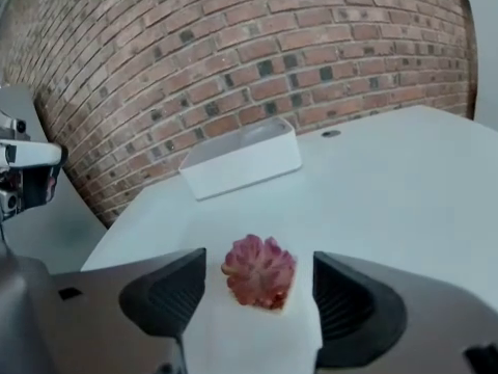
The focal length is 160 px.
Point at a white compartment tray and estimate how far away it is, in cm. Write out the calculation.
Location: (240, 160)
Edges: (182, 178), (297, 139)
Span in pixels = sqrt((297 - 182)^2 + (178 - 139)^2) = 121 px
Actual span: about 25.1 cm
Distance = focal length * actual span / span in pixels = 160 * 25.1 / 121 = 33.2 cm
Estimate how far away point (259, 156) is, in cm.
30.2
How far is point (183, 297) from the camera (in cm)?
6.1
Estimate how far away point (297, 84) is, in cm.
43.3
